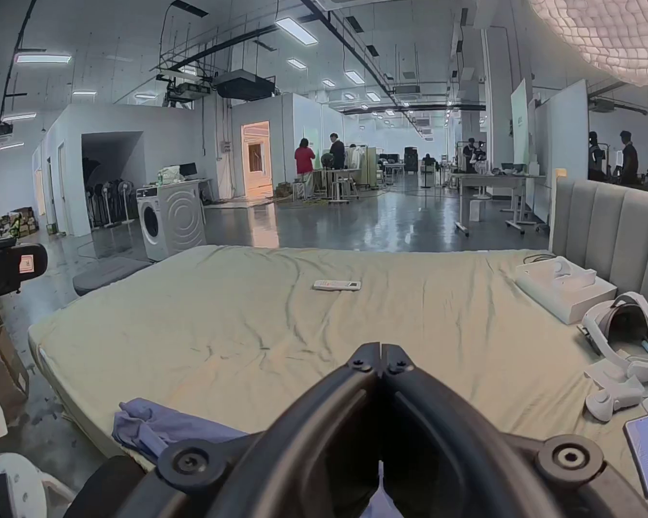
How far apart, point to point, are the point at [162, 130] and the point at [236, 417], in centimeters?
825.0 centimeters
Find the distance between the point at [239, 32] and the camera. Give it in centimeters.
499.1 centimeters
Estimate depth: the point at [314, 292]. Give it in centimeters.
90.8 centimeters
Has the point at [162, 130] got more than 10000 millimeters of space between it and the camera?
no
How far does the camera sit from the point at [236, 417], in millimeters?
440 millimeters
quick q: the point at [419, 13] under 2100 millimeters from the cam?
no
